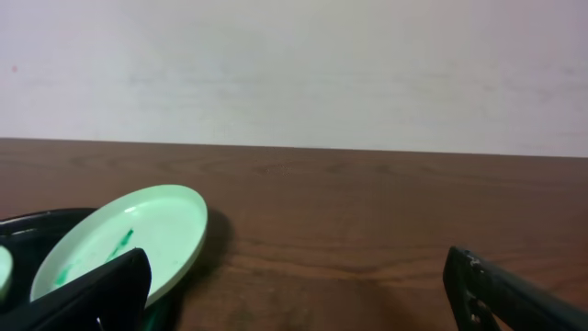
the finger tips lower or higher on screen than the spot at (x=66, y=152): lower
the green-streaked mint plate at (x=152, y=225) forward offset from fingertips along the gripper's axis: 8.9 inches
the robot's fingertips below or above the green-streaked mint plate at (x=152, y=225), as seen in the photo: below
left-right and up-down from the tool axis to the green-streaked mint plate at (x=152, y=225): 6.8 inches left, 5.9 inches down
